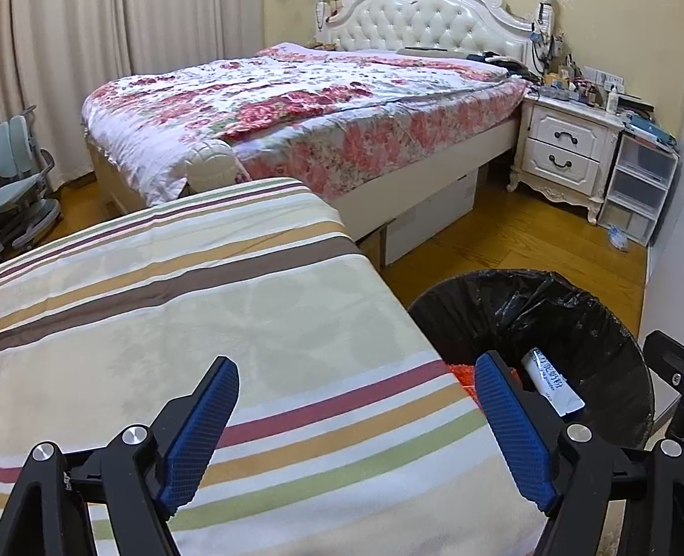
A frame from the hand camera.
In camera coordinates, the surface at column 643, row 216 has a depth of 129 cm.
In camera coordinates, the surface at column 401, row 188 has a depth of 105 cm.
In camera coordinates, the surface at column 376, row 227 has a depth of 104 cm.
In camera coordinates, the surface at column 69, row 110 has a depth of 182 cm.
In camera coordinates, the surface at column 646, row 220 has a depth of 128 cm.
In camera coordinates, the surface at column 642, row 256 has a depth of 127 cm.
